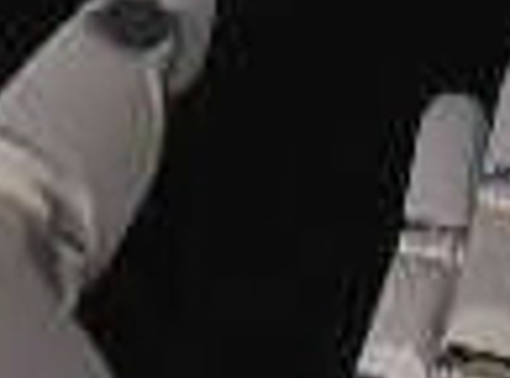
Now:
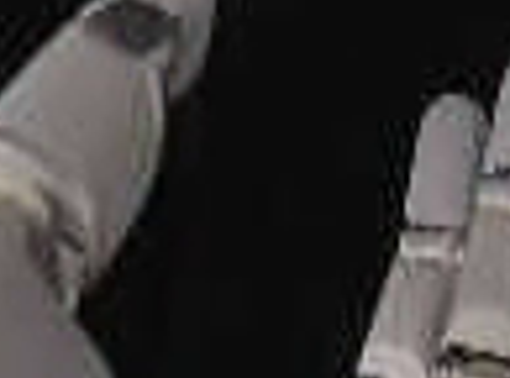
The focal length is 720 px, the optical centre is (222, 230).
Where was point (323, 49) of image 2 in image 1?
[325, 43]
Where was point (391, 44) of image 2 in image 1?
[394, 37]
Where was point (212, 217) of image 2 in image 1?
[214, 213]
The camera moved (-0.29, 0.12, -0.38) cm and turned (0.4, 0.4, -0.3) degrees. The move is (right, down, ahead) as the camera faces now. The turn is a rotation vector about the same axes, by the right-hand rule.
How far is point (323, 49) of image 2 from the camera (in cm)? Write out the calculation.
Match in image 1: (325, 43)
Lens distortion: too large to triangulate
Depth by eye ≈ 69.2 cm
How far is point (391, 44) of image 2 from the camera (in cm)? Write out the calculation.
Match in image 1: (394, 37)
Lens distortion: too large to triangulate
Depth by eye ≈ 67.7 cm
